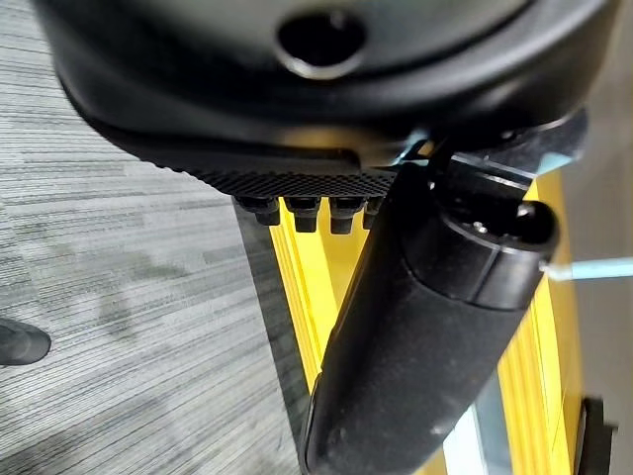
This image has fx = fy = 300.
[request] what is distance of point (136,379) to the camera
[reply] Approx. 0.606 meters
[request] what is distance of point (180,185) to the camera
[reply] Approx. 0.705 meters
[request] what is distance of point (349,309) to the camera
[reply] Approx. 0.102 meters
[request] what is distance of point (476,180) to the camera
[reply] Approx. 0.072 meters
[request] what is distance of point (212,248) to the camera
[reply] Approx. 0.744 meters
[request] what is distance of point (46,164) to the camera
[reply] Approx. 0.544 meters
